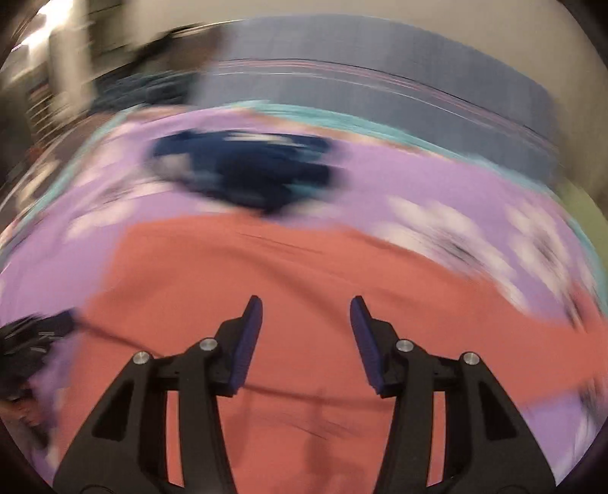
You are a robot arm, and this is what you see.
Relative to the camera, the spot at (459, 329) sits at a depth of 17 centimetres.
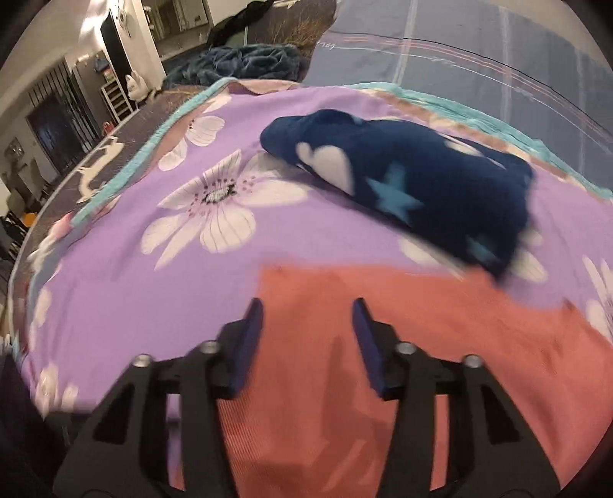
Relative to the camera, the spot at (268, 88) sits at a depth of 46 centimetres.
